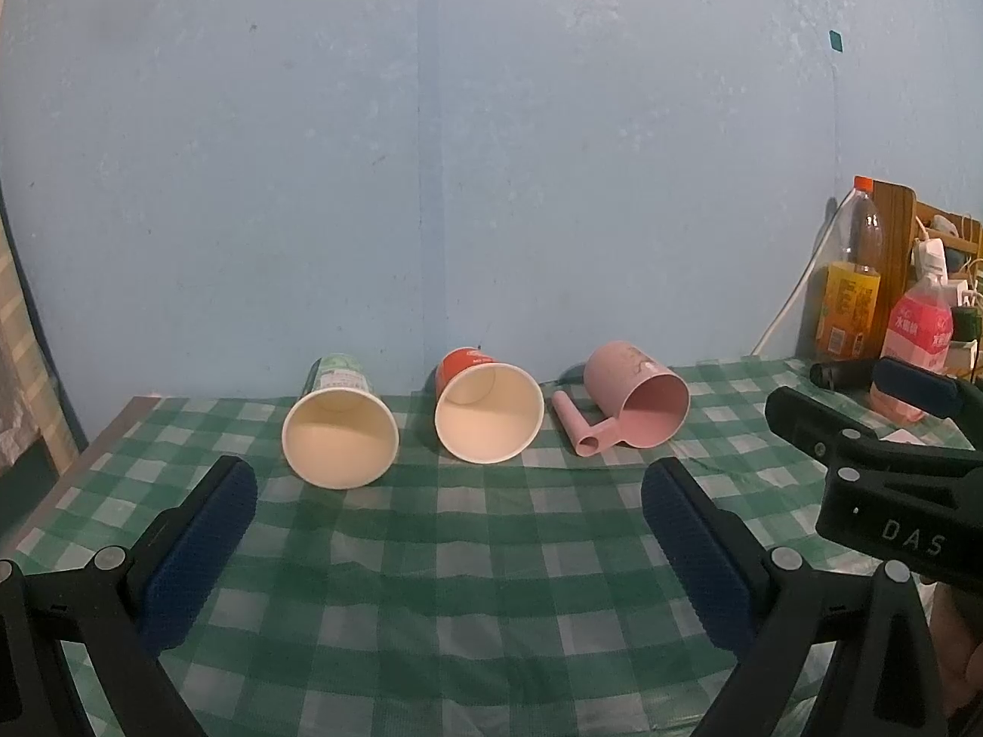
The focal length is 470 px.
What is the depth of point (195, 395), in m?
0.47
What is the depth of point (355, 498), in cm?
32.6
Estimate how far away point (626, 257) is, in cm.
46.3
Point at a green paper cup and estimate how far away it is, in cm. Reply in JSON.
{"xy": [340, 430], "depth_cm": 37.4}
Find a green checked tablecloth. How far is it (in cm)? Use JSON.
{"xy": [449, 569], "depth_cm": 26.0}
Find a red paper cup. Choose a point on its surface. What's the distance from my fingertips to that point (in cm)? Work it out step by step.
Where the fingertips would meet: pixel (446, 444), depth ≈ 13.1 cm
Red paper cup: pixel (488, 410), depth ≈ 40.2 cm
Ahead = object depth - fingertip depth = 40.2 - 13.1 = 27.1 cm
Right of the fingertips ≈ 3.6 cm
Down from the fingertips ≈ 4.1 cm
Distance = sqrt(ahead^2 + right^2 + down^2) = sqrt(27.1^2 + 3.6^2 + 4.1^2) = 27.6 cm
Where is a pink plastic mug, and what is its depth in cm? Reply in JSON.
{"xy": [639, 408], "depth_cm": 41.6}
